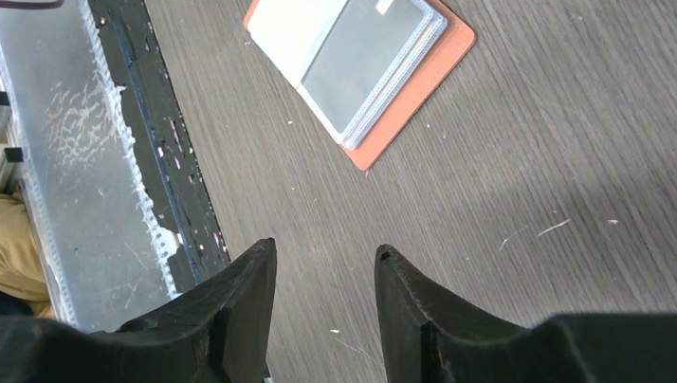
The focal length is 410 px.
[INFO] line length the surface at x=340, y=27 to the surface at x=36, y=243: 0.78 metres
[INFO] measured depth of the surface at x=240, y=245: 0.36 metres
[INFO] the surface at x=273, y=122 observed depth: 0.32 metres
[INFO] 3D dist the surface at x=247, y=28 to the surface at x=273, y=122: 0.08 metres
